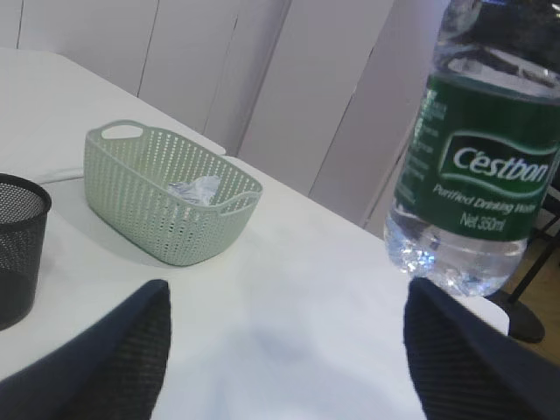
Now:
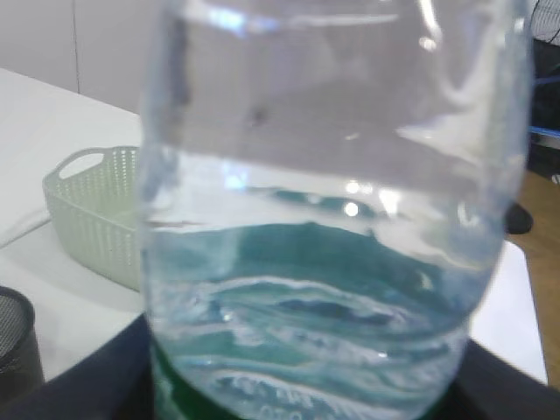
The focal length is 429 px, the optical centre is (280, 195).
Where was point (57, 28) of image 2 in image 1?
[131, 46]
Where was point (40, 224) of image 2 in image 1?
[72, 178]
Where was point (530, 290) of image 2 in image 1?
hidden
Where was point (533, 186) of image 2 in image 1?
[553, 300]
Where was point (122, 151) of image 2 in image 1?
[160, 133]
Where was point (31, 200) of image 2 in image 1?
[70, 159]
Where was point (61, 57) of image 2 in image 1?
[128, 71]
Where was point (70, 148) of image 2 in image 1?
[115, 132]
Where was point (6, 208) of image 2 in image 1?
[47, 159]
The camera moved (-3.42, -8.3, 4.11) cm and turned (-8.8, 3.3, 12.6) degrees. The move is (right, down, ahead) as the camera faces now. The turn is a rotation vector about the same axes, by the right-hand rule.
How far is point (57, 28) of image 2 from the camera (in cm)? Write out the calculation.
Same point in image 1: (131, 46)
Lens distortion: small
Without the rotation = (131, 46) rotated by (8.8, -3.3, -12.6) degrees = (53, 6)
Shift in y = 6 − 28 = -22 px
Pixels from centre = 6 − 195 = -189 px
Depth = (focal length × move down − pixels from centre × move ahead) ÷ shift = (429 × (-8.3) − (-189) × 4.11) ÷ (-22) = (-3560.7 − (-776.79)) ÷ (-22) = -2783.91 ÷ (-22) = 126.5 cm
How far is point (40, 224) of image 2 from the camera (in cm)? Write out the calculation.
Same point in image 1: (72, 178)
Lens distortion: small
Without the rotation = (72, 178) rotated by (8.8, -3.3, -12.6) degrees = (32, 161)
Shift in y = 161 − 224 = -63 px
Pixels from centre = 161 − 195 = -34 px
Depth = (focal length × move down − pixels from centre × move ahead) ÷ shift = (429 × (-8.3) − (-34) × 4.11) ÷ (-63) = (-3560.7 − (-139.74)) ÷ (-63) = -3420.96 ÷ (-63) = 54.3 cm
